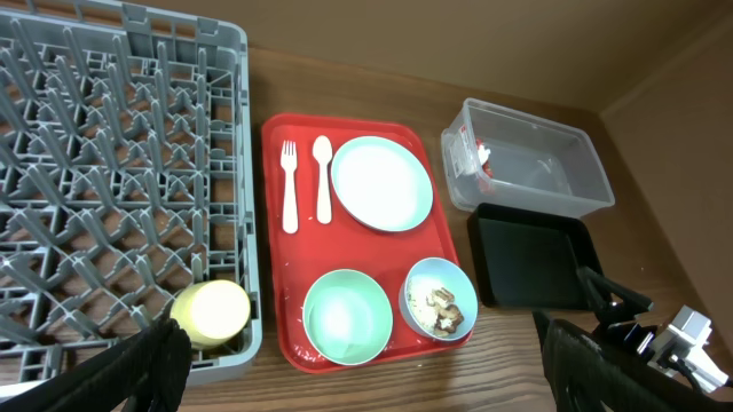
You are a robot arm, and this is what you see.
How far does pixel x=71, y=272 lie from the point of view of this shot, in m? Just the number.
0.414

Does pixel x=277, y=84 appear closer to the camera than pixel x=651, y=246 in this picture? Return a boolean.
True

Could you figure out which of pixel x=659, y=72 and pixel x=540, y=256 is farther away?
pixel x=659, y=72

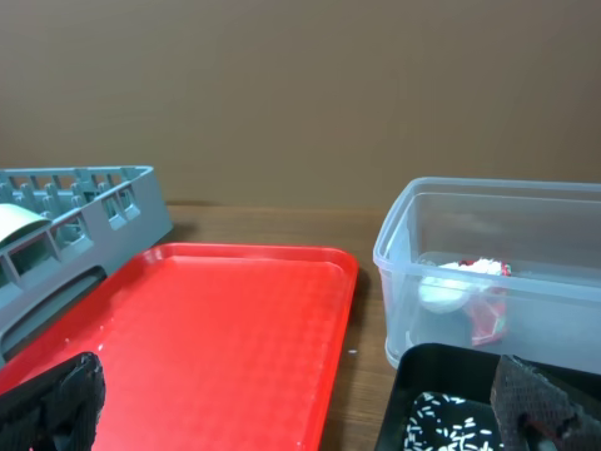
How far does pixel x=204, y=57 lie from the point of view of this shot, in m? Just the number.
0.599

Does pixel x=570, y=186 appear closer to the camera than pixel x=90, y=429 in this picture? Return a boolean.
False

Could you figure out which of pixel x=534, y=78 and pixel x=194, y=404 is farther away?
pixel x=534, y=78

